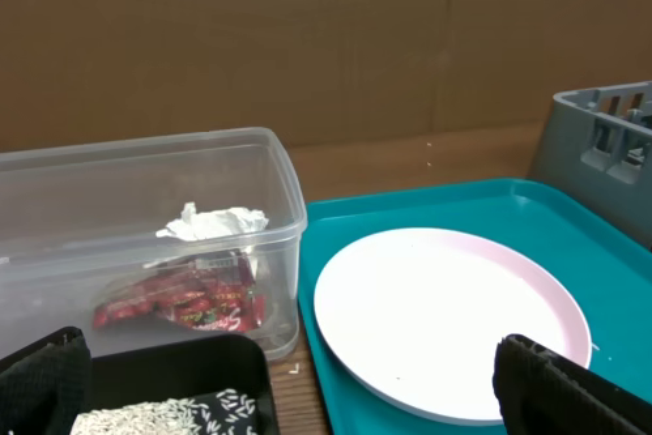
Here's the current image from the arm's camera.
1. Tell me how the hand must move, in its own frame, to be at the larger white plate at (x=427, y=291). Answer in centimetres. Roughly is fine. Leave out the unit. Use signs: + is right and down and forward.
11, 14, 20
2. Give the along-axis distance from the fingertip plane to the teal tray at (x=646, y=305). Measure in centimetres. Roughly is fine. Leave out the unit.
19
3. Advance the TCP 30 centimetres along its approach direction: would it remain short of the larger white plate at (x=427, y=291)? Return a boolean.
false
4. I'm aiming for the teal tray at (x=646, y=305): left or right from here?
right
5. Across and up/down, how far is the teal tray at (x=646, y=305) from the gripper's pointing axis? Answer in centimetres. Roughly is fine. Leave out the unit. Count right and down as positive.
27, 14
